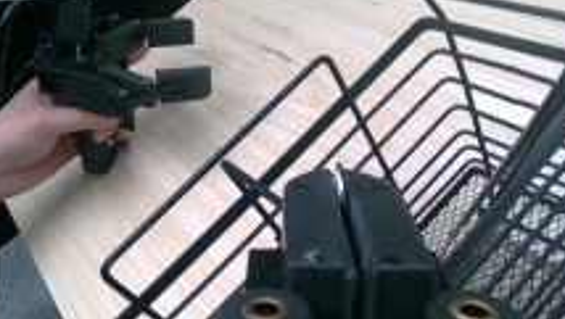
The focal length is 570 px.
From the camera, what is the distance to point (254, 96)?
468 mm

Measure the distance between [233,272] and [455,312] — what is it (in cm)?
29.7

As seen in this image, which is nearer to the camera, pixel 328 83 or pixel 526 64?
pixel 526 64

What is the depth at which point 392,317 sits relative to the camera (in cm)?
7.7

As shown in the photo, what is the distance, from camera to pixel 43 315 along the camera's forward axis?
142.4cm

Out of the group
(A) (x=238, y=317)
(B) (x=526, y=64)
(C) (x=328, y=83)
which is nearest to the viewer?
(A) (x=238, y=317)

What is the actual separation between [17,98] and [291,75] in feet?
0.695

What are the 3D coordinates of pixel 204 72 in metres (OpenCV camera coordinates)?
(-0.056, -0.062, 0.412)

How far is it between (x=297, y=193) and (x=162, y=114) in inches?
16.54

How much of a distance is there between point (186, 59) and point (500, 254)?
14.29 inches

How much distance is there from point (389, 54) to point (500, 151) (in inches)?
5.38

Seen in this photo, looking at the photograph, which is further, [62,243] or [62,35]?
[62,243]

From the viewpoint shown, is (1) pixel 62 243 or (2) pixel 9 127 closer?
(2) pixel 9 127

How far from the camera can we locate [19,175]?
43.8cm

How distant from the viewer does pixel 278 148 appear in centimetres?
41.7

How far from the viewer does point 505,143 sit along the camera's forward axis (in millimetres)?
333

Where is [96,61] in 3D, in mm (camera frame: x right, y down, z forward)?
(-136, -71, 418)

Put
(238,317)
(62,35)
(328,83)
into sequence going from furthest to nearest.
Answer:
(328,83) > (62,35) > (238,317)

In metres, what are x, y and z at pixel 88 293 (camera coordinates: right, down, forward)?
(-0.138, 0.096, 0.404)

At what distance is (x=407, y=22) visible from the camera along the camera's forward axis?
0.443 m

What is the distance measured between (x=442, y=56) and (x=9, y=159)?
0.322 meters

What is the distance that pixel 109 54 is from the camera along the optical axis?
456 millimetres

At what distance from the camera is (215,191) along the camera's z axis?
0.416m
